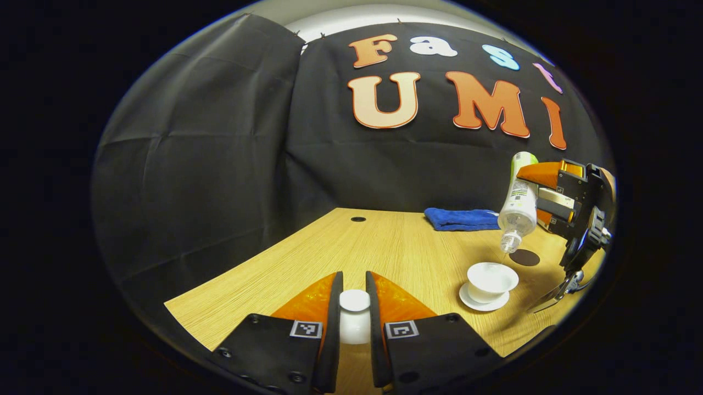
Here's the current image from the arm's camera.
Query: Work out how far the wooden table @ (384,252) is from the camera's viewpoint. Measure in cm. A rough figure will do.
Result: 41
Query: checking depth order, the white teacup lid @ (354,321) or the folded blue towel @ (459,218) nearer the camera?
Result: white teacup lid
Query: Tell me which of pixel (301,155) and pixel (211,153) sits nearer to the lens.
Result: pixel (211,153)
